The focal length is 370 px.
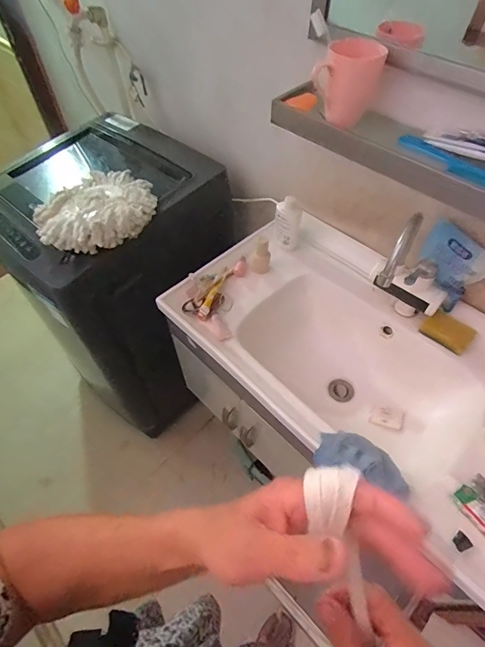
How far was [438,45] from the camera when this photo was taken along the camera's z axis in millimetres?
1368

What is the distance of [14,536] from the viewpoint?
32.1cm

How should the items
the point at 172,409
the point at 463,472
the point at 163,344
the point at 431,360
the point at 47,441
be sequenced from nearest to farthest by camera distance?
the point at 463,472
the point at 431,360
the point at 163,344
the point at 172,409
the point at 47,441

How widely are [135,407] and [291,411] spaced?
809 millimetres

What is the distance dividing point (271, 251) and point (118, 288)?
0.420 meters

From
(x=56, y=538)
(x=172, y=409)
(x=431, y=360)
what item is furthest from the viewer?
(x=172, y=409)

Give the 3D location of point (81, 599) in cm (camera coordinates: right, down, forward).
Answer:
(-12.8, 22.0, 29.6)

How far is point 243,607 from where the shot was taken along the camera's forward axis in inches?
33.77

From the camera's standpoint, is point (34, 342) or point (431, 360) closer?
point (431, 360)

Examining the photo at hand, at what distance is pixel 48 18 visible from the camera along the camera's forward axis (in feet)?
6.336

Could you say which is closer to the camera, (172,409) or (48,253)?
(48,253)

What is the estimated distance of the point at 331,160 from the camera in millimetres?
868

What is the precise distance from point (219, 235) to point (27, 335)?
119.5 centimetres

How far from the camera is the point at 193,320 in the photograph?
811mm

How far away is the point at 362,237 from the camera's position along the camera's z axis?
0.926 metres

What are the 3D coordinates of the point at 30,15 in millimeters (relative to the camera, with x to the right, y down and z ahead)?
(-1146, -1662, 2007)

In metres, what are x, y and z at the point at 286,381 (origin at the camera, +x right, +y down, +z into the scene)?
(0.114, 0.153, 0.974)

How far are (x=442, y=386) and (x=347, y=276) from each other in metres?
0.321

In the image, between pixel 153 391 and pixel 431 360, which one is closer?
pixel 431 360

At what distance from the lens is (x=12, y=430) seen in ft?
5.209

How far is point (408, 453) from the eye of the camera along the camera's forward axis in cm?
70.1

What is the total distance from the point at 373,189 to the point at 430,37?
969 mm

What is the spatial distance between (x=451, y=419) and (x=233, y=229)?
763 mm
